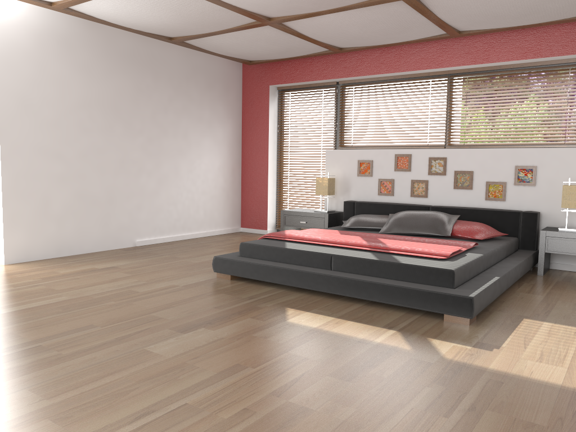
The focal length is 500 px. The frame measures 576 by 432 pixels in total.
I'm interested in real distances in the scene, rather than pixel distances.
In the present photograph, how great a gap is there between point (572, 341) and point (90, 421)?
8.39 ft

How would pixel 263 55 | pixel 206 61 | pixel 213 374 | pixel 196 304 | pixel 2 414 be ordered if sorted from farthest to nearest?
pixel 206 61, pixel 263 55, pixel 196 304, pixel 213 374, pixel 2 414

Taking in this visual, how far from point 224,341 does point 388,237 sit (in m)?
2.28

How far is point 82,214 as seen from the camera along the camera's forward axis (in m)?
5.31

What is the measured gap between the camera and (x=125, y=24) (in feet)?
16.4

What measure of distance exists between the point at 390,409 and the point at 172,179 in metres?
4.85

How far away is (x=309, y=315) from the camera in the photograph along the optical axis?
3242 millimetres

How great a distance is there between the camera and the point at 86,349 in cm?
259

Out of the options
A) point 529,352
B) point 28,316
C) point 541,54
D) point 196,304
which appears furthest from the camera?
point 541,54

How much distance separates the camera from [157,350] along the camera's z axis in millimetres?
2580

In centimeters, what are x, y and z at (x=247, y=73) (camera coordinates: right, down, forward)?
(-58, -204, 718)

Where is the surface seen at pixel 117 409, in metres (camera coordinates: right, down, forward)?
(-0.67, 0.76, 1.95)

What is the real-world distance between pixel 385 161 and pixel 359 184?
1.42ft

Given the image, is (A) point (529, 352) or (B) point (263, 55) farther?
(B) point (263, 55)

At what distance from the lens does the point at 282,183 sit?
7.19 metres

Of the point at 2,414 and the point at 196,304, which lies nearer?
the point at 2,414

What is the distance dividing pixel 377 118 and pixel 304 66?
1220 millimetres

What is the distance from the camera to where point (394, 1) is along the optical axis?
4.26 m

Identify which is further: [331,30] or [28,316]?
[331,30]

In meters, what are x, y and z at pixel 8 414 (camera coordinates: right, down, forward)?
(-1.06, 0.76, 1.89)

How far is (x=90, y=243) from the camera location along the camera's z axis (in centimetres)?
542

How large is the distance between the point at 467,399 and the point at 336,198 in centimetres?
438

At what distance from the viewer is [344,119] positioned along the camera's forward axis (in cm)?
652
